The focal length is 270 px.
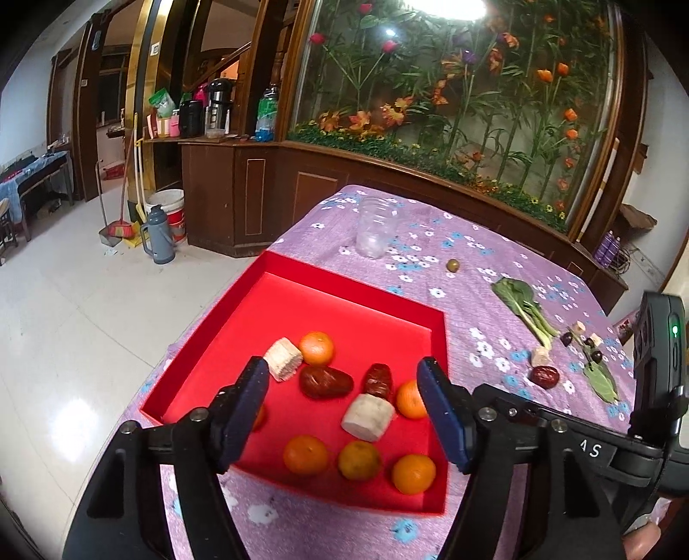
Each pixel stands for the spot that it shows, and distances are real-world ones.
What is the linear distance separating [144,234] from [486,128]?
2.127 meters

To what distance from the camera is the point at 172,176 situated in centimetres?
160.8

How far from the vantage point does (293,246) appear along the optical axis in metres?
0.398

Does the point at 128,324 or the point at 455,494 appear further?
the point at 128,324

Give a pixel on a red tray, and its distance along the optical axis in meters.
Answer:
(353, 288), 0.317 meters

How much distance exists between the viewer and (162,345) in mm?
1011

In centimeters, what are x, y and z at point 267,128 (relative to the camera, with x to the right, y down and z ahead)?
(-41.0, -86.8, 118.8)

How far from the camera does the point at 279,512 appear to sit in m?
0.140

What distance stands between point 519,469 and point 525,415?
15.9cm

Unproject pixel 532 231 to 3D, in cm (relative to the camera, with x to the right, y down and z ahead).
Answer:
(106.4, -33.3, 118.5)

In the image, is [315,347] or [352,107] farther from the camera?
[352,107]

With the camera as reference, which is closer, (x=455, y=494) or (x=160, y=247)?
(x=455, y=494)

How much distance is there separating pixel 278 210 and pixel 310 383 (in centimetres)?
145.9

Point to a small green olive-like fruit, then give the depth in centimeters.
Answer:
[453,265], 45.2 centimeters

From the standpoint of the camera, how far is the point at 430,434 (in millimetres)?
210

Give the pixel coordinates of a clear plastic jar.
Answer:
(374,232)

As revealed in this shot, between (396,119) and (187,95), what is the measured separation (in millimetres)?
1475

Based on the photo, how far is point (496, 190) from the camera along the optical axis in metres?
1.194

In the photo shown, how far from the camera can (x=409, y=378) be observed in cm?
26.1

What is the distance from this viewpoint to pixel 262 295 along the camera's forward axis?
0.981 ft
